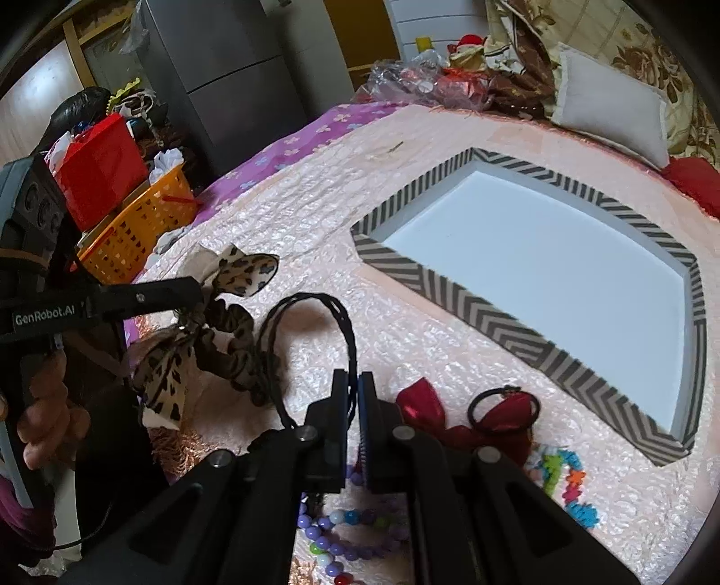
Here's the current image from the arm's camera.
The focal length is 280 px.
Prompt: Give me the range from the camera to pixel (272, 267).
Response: 16.7 centimeters

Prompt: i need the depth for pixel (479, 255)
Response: 22.3 centimeters

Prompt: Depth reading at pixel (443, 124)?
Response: 46.1 centimeters

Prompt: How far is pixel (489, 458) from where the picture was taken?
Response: 6.2 centimeters

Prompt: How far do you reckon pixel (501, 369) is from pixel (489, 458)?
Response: 11.7 centimeters

